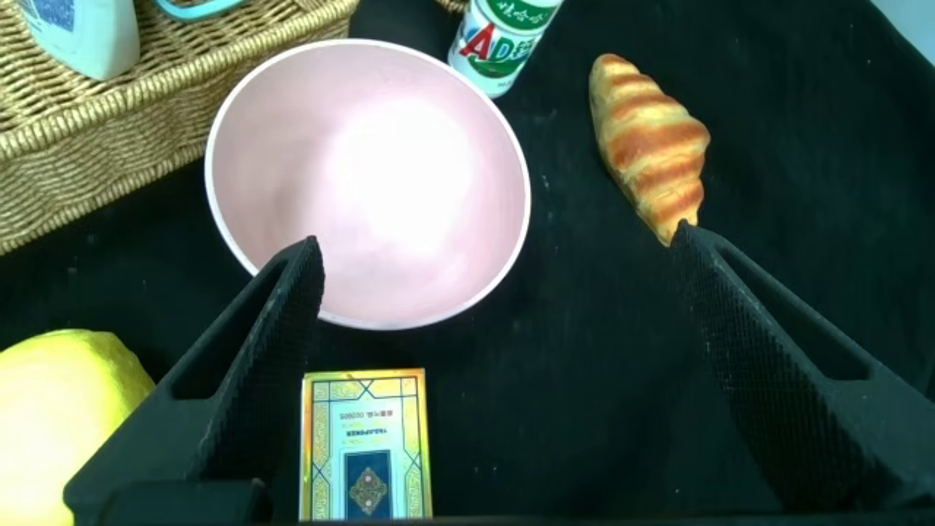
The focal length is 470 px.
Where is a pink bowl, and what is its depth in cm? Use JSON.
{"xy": [365, 158], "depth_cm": 27.9}
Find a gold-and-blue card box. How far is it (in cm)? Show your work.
Location: (365, 433)
Opposite edges: (301, 446), (427, 444)
Size in pixels = √((427 − 301)² + (446 − 444)²) = 126 px
True size ≈ 5.9 cm
Depth = focal length × true size / size in pixels = 470 × 5.9 / 126 = 22.0 cm
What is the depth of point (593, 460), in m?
0.270
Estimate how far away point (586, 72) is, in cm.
38.5
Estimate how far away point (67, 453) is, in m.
0.161
